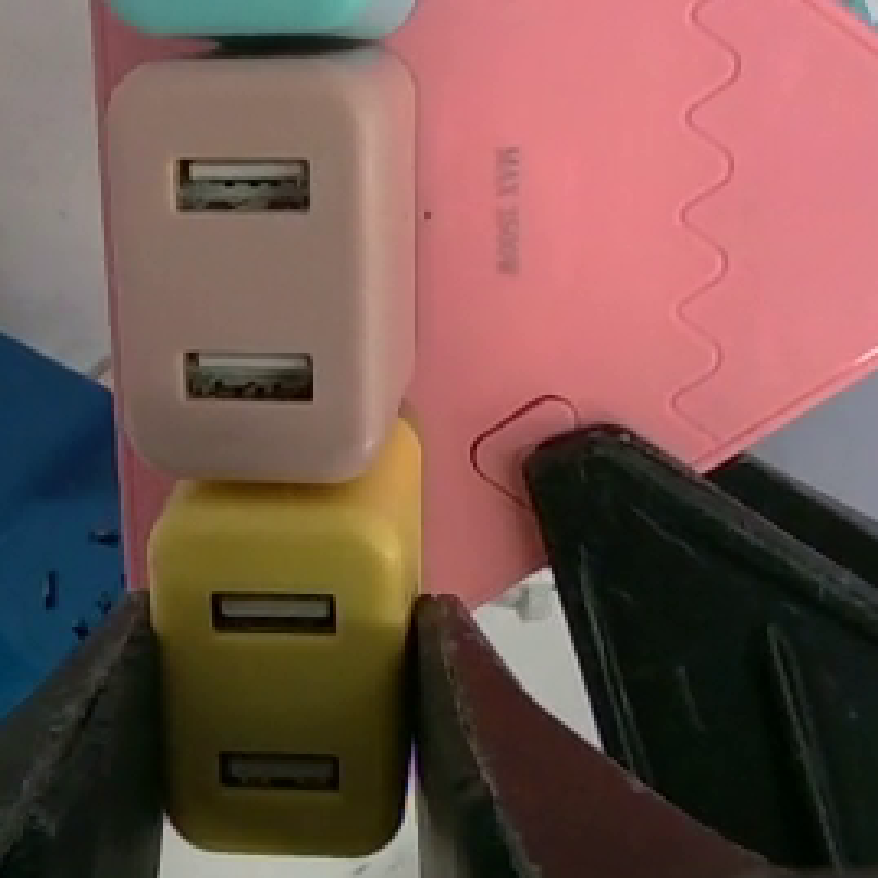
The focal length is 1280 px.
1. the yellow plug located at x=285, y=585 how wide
Around 24 millimetres across.
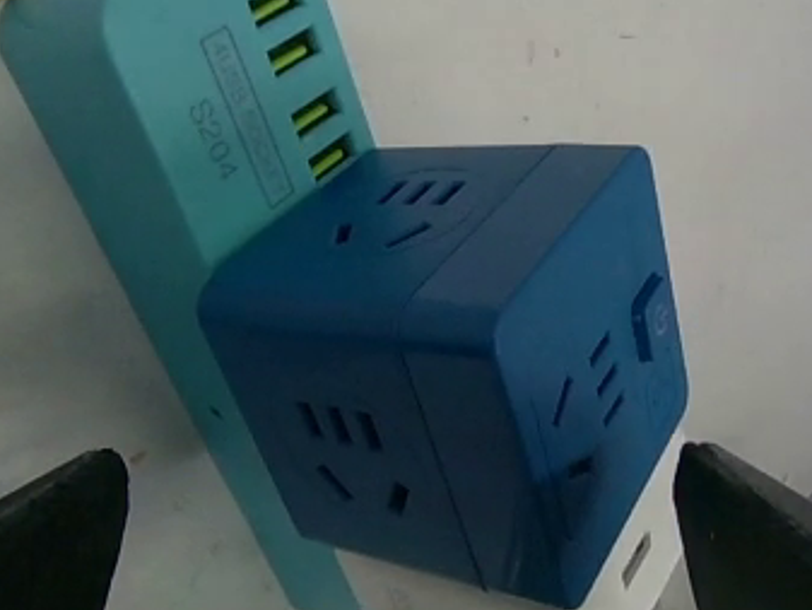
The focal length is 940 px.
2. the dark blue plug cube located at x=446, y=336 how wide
Around 82 millimetres across.
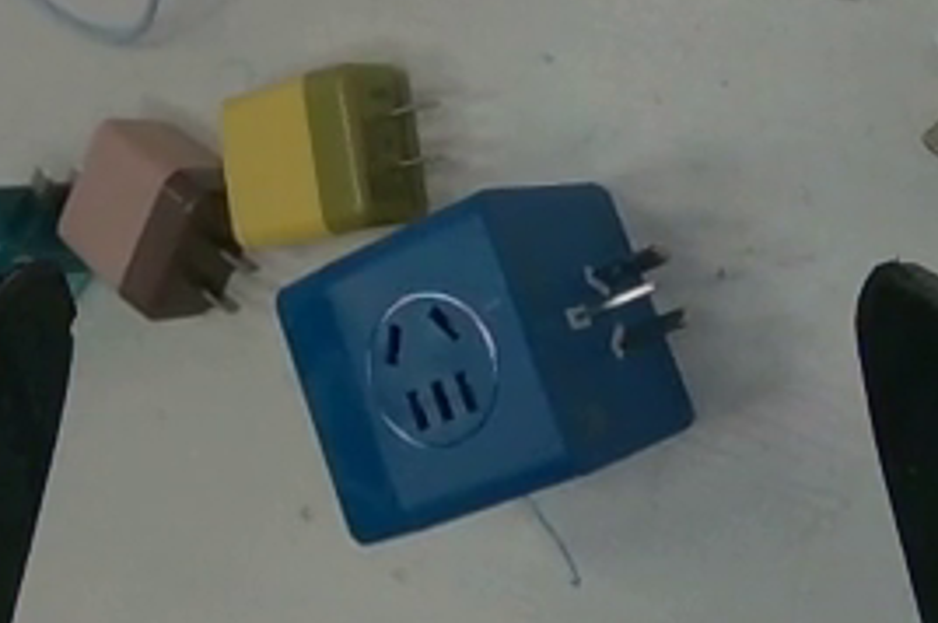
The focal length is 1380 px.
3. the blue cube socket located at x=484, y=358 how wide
Around 57 millimetres across.
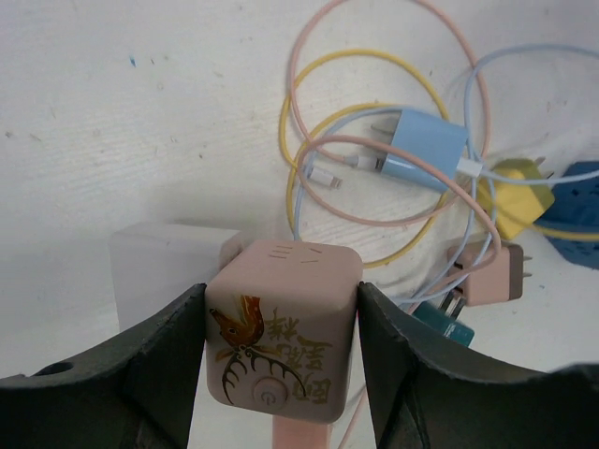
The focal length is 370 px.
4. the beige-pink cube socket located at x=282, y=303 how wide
Around 53 millimetres across.
